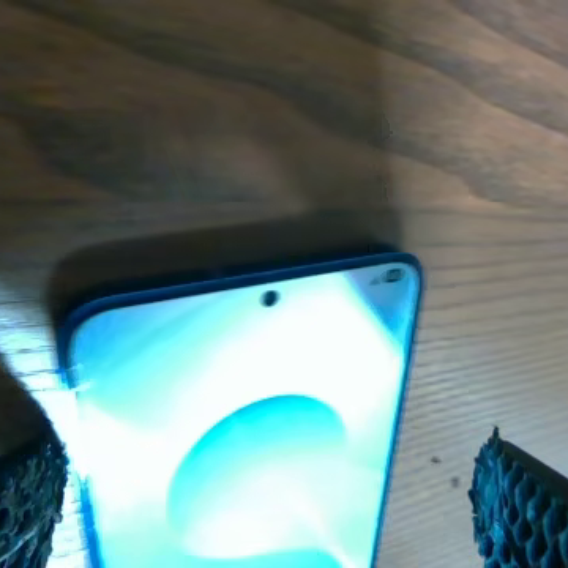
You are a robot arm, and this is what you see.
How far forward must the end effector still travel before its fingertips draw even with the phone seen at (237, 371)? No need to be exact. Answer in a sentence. Ignoring sideways offset, the phone seen at (237, 371) is ahead of the fingertips along the approach axis by 1 cm.
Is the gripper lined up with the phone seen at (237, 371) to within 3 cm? yep
